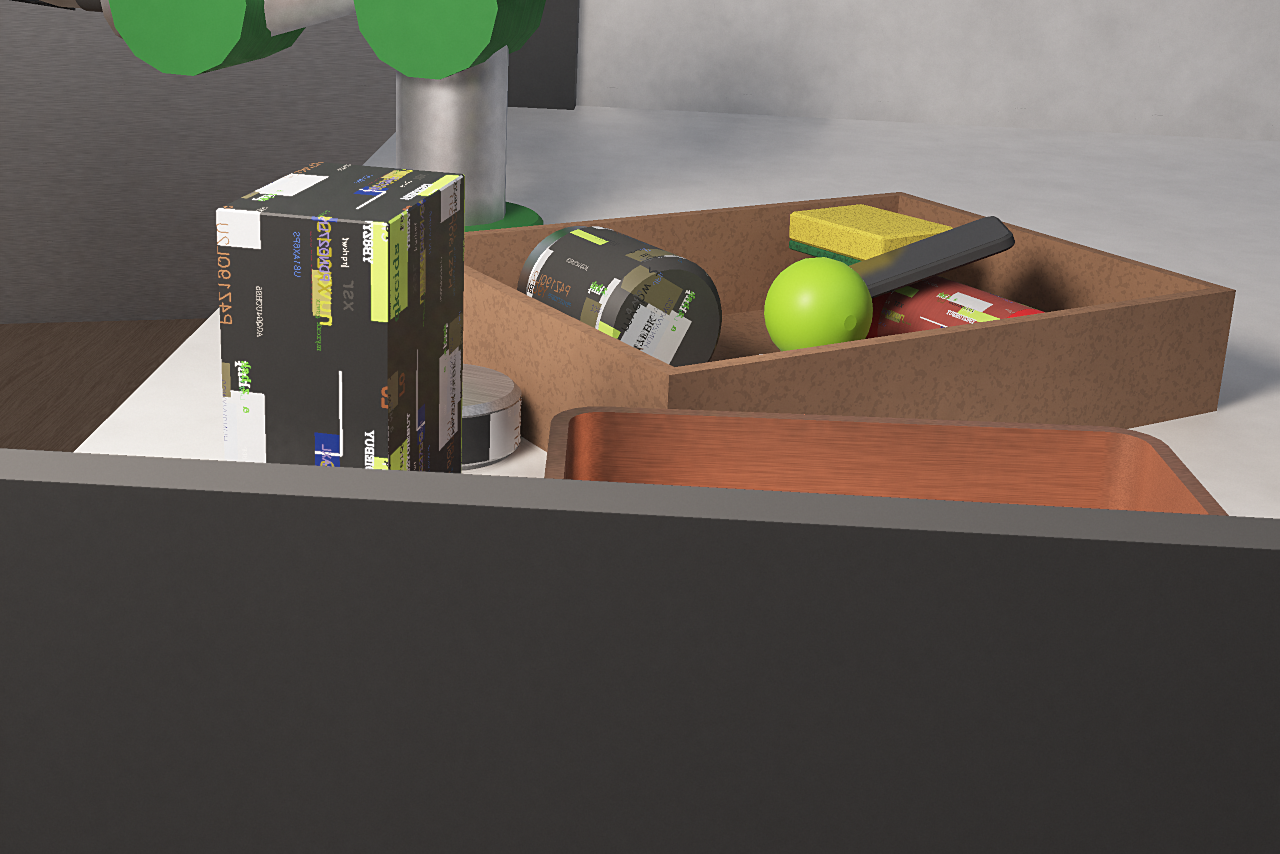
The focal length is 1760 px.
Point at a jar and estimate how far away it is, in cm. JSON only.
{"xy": [627, 292], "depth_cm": 98.0}
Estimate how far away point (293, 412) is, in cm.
65.2
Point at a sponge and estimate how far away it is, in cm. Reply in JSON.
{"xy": [855, 232], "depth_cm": 112.4}
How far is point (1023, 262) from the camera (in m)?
1.164
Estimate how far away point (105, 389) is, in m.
3.846
